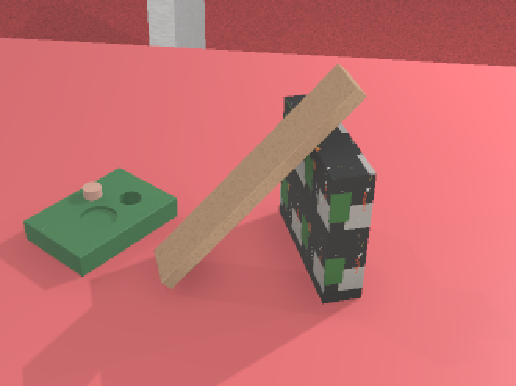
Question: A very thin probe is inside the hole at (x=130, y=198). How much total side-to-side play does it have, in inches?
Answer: 0.9 inches

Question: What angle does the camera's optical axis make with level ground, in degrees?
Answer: 35 deg

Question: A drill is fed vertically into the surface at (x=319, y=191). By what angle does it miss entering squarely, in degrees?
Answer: 90 deg

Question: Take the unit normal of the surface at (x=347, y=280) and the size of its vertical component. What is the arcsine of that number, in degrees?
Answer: 0 deg

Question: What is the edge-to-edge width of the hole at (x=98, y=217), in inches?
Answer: 1.4 inches

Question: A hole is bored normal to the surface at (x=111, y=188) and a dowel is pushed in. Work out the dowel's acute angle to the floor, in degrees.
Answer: 89 deg

